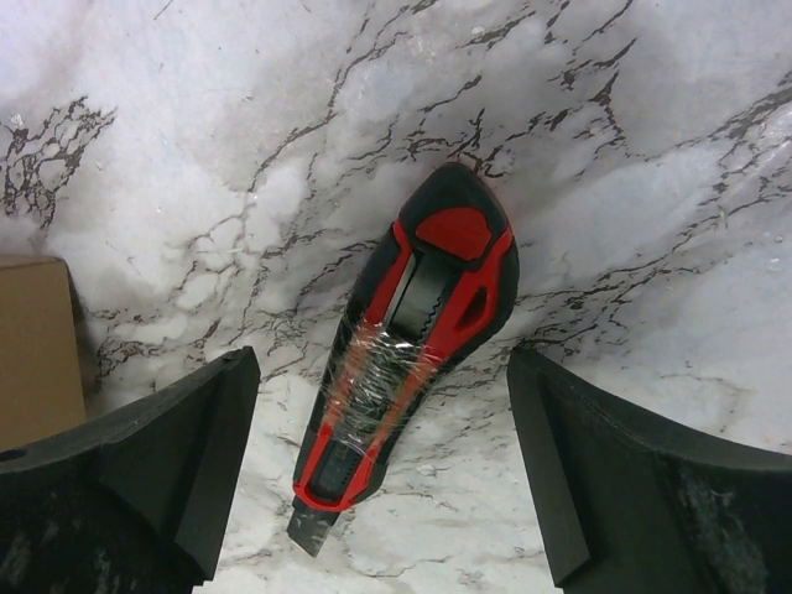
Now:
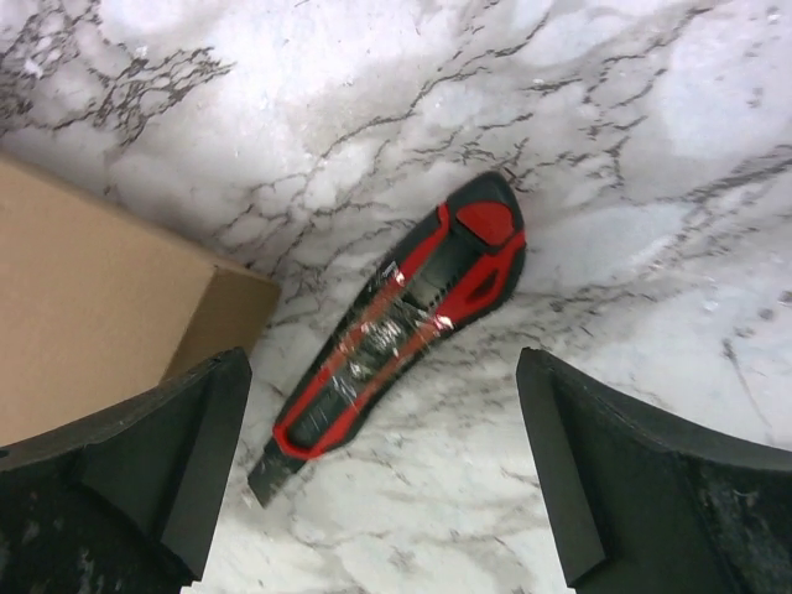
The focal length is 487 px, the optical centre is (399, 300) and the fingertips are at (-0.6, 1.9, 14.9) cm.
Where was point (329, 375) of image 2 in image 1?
[331, 430]
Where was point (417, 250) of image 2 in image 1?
[383, 284]
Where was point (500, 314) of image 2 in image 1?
[508, 325]
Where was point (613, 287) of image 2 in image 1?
[640, 267]
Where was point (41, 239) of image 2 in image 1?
out of view
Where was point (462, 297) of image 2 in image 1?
[451, 327]
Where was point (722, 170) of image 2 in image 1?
[761, 85]
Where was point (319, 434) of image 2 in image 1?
[343, 485]
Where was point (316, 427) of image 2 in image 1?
[336, 480]
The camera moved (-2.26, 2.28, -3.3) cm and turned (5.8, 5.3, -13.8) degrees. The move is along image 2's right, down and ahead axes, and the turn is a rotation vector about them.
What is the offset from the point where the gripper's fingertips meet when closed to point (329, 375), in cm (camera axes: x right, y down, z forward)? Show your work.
Match in image 1: (331, 430)
Lens distortion: small
Corrected for the turn = (331, 430) rotated by (-5.8, -5.3, 13.8) degrees = (245, 460)
Parallax in y = 460 − 375 = 85 px
Pixels from centre = 460 − 300 = 160 px
Depth = (focal length × move down − pixels from centre × move ahead) ÷ parallax = (487 × 2.28 − 160 × (-3.3)) ÷ 85 = (1110.36 − (-528)) ÷ 85 = 1638.36 ÷ 85 = 19.3 cm
Right of the camera = (x − centre x) × depth ÷ focal length = (329 − 399) × 19.3 ÷ 487 = -2.8 cm
Down from the camera = (y − centre y) × depth ÷ focal length = (375 − 300) × 19.3 ÷ 487 = 3.0 cm
From the fingertips = (right, down, depth) − fingertips = (-2.8, 3.0, 19.3) − (-0.6, 1.9, 14.9) = (-2.2, 1.1, 4.4) cm
Would the fingertips close on that exact spot? no
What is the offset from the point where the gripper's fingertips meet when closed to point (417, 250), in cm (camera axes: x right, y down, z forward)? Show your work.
Match in image 1: (383, 284)
Lens distortion: small
Corrected for the turn = (383, 284) rotated by (-5.8, -5.3, 13.8) degrees = (336, 324)
Parallax in x = 336 − 417 = -81 px
Pixels from centre = 336 − 399 = -63 px
Depth = (focal length × move right − pixels from centre × move ahead) ÷ parallax = (487 × (-2.26) − (-63) × (-3.3)) ÷ (-81) = (-1100.62 − 207.9) ÷ (-81) = -1308.52 ÷ (-81) = 16.2 cm
Right of the camera = (x − centre x) × depth ÷ focal length = (417 − 399) × 16.2 ÷ 487 = 0.6 cm
Down from the camera = (y − centre y) × depth ÷ focal length = (250 − 300) × 16.2 ÷ 487 = -1.7 cm
From the fingertips = (right, down, depth) − fingertips = (0.6, -1.7, 16.2) − (-0.6, 1.9, 14.9) = (1.2, -3.6, 1.3) cm
Would the fingertips close on that exact spot? no
